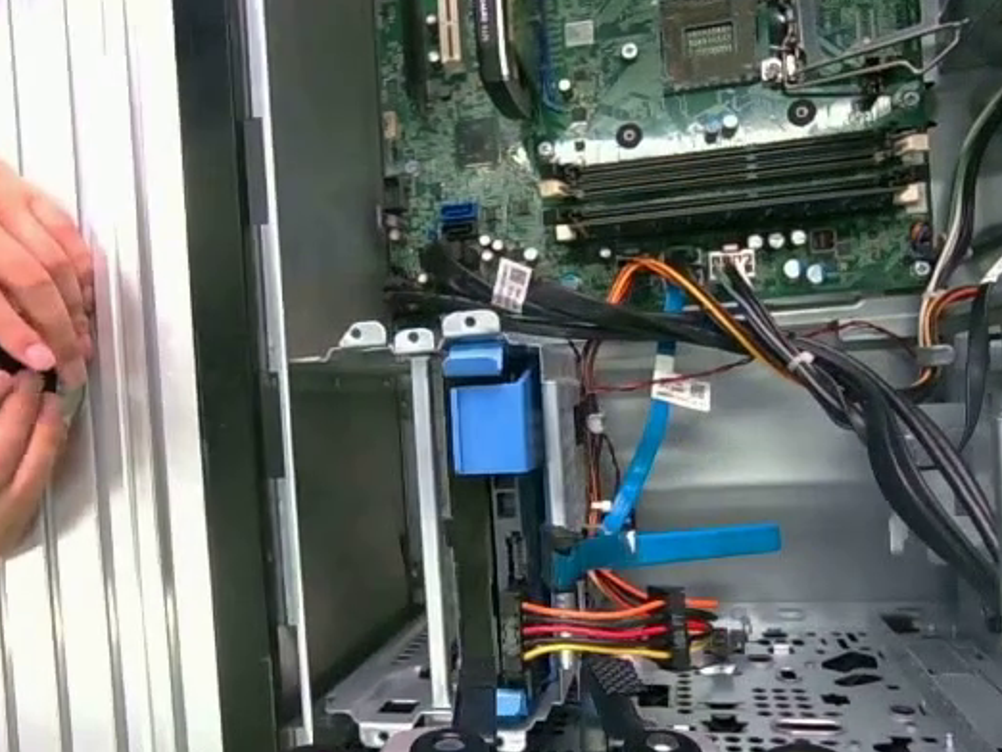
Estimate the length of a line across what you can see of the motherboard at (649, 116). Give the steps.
Actual span ~ 24.4 cm
Endpoints: (382, 116), (928, 116)
Apparent span = 928 - 382 = 546 px
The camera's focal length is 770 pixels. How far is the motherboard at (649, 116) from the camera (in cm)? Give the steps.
Depth = focal length * actual span / apparent span = 770 * 24.4 / 546 = 34.4 cm
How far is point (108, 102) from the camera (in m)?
0.435
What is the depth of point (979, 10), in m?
0.281
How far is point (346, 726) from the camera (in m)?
0.230
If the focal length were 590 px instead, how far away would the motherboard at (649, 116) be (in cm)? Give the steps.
Depth = focal length * actual span / apparent span = 590 * 24.4 / 546 = 26.4 cm
